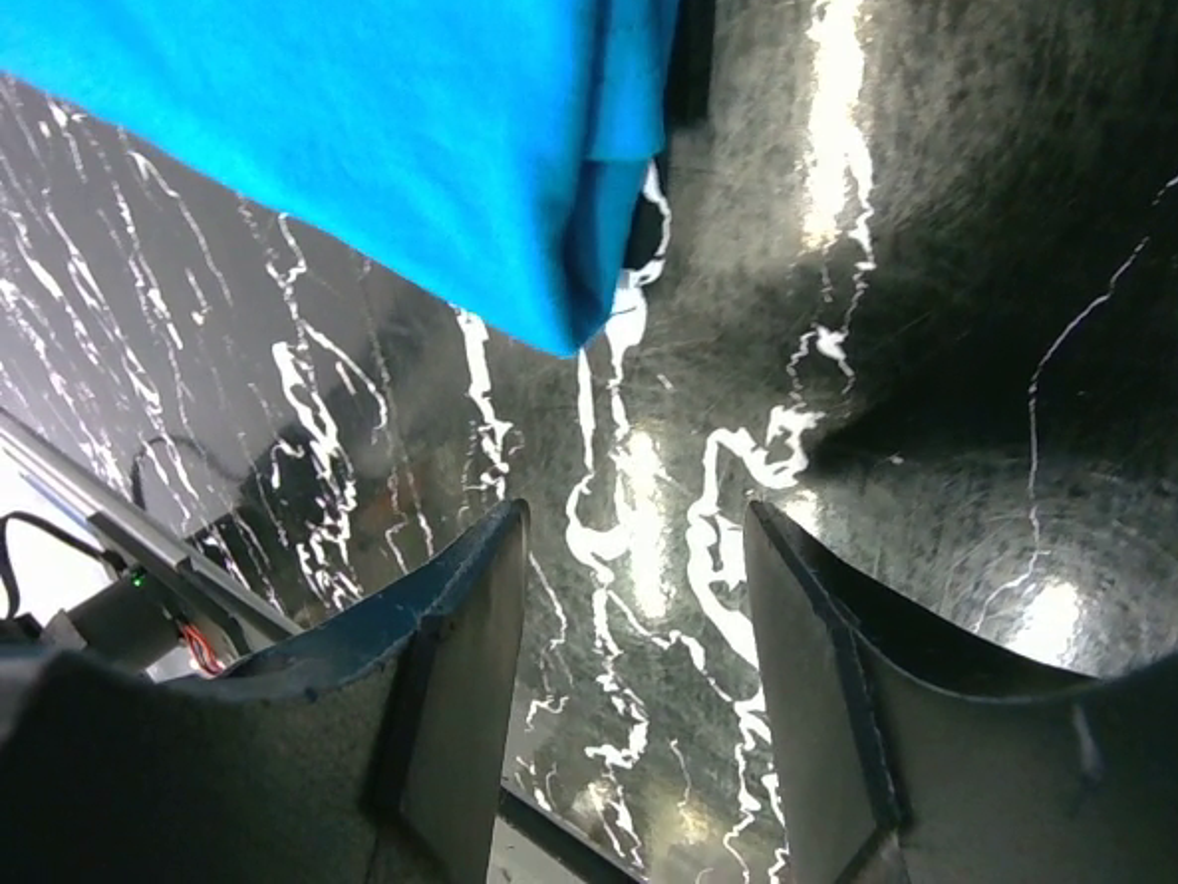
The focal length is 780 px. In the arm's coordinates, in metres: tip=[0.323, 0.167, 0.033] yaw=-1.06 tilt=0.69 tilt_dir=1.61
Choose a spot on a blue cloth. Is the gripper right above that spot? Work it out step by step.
Blue cloth: at (443, 98)
Going straight down, the gripper lands at: (702, 456)
Offset right in the image ≈ -0.036 m
Offset up in the image ≈ 0.072 m
Image right, in the arm's axes = (cos(yaw), sin(yaw)) = (cos(-1.06), sin(-1.06)) = (0.489, -0.872)
Image up, in the arm's axes = (-sin(yaw), cos(yaw)) = (0.872, 0.489)
Move = offset right × image right + offset up × image up = -0.036 × (0.489, -0.872) + 0.072 × (0.872, 0.489) = (0.045, 0.067) m
Target = tip + move = (0.323, 0.167) + (0.045, 0.067) = (0.368, 0.234) m
Length of the move = √(0.045² + 0.067²) = 0.081 m
Lined up (within 0.02 m)? 0.081 ≥ 0.02, so no
